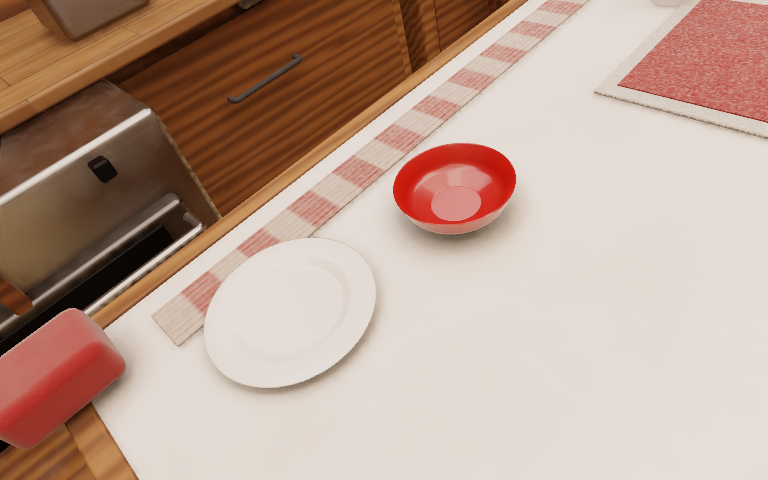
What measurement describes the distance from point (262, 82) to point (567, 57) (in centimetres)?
89.2

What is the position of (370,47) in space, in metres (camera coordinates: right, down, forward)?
(-0.050, -0.711, 1.860)

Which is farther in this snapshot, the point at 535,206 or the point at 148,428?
the point at 535,206

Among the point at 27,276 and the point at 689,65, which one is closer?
the point at 689,65

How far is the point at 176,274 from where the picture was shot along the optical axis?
846 millimetres

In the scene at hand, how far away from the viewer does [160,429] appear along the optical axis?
2.156 ft

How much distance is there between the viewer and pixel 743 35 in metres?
0.953

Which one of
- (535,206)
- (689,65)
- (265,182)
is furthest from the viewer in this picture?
(265,182)

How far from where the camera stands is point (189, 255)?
0.863 m

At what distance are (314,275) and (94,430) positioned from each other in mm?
358

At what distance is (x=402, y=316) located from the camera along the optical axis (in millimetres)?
699

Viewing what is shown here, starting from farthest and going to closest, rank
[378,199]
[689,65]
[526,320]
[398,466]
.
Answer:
[689,65], [378,199], [526,320], [398,466]

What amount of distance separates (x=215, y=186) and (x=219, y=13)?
20.46 inches

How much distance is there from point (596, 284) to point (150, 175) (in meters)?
0.953

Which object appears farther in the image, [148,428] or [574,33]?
[574,33]

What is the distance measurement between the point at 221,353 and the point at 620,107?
788mm

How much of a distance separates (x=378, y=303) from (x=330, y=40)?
127.3cm

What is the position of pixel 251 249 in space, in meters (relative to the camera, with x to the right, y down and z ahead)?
(-0.221, 0.016, 0.839)

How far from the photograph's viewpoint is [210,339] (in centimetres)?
72.1

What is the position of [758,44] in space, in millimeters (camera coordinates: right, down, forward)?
(688, -359, 926)

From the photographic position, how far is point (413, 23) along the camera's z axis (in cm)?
206.6

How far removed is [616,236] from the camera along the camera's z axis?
28.22 inches

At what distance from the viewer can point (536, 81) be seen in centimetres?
100.9
